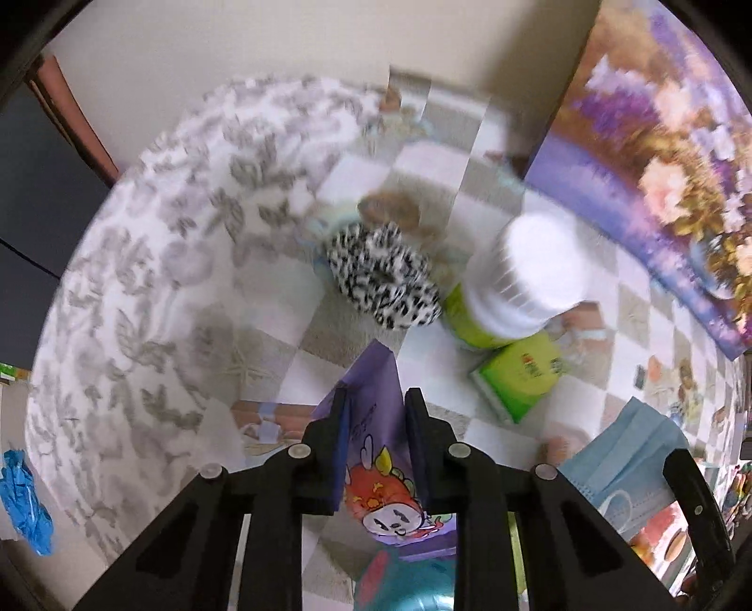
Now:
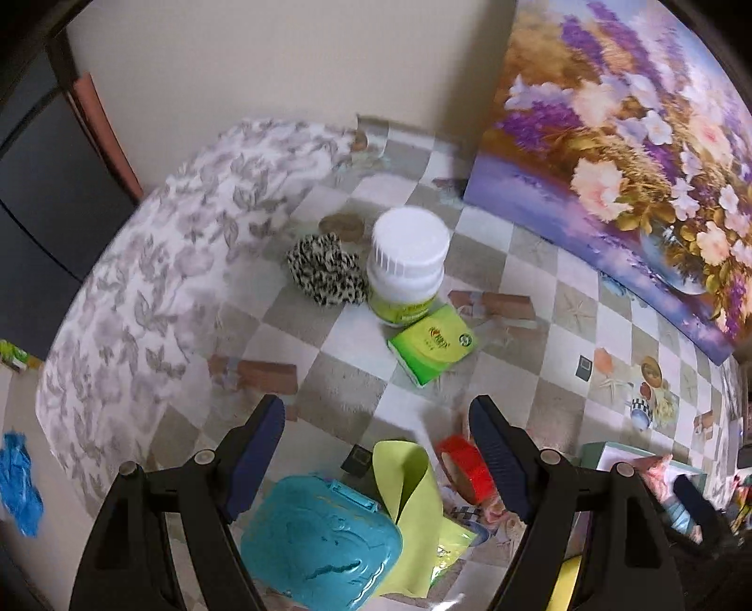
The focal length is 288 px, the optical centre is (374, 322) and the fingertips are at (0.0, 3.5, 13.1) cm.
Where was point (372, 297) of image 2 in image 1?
[454, 316]
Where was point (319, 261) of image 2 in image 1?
[383, 269]
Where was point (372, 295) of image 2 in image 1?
[456, 315]
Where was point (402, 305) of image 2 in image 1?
[513, 337]
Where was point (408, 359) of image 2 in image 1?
[502, 394]
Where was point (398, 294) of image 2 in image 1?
[515, 329]
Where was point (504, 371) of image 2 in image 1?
[578, 390]
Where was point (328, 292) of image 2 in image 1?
[394, 310]
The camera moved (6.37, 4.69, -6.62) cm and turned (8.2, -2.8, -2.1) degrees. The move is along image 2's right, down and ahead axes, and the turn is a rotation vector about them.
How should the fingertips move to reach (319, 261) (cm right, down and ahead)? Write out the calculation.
In image 1: (383, 269)
Lens distortion: small
Without the rotation = (383, 269) rotated by (-8.2, 2.8, 2.1) degrees = (398, 311)
Disparity in x = 398 - 319 = 79 px
Pixels from centre = 398 - 374 = 24 px
Depth = (focal length × move right - pixels from centre × move ahead) / disparity = (288 × 6.37 - 24 × (-6.62)) / 79 = (1834.56 - (-158.88)) / 79 = 1993.44 / 79 = 25.2 cm
Right of the camera ≈ -5.0 cm
Down from the camera ≈ -5.5 cm
Offset = (right, down, depth) - fingertips = (-5.0, -5.5, 25.2) - (0.0, 3.5, 13.1) = (-5.0, -9.0, 12.1) cm
If I closed now, would that point be between the fingertips? no
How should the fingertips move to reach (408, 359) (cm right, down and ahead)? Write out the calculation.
In image 1: (502, 394)
Lens distortion: too large to triangulate
Depth by eye ≈ 22.7 cm
Right of the camera = (x - centre x) × depth / focal length = (408 - 374) × 22.7 / 288 = 2.7 cm
Down from the camera = (y - centre y) × depth / focal length = (359 - 322) × 22.7 / 288 = 2.9 cm
Offset = (right, down, depth) - fingertips = (2.7, 2.9, 22.7) - (0.0, 3.5, 13.1) = (2.7, -0.6, 9.6) cm
If I closed now, would that point be between the fingertips? no
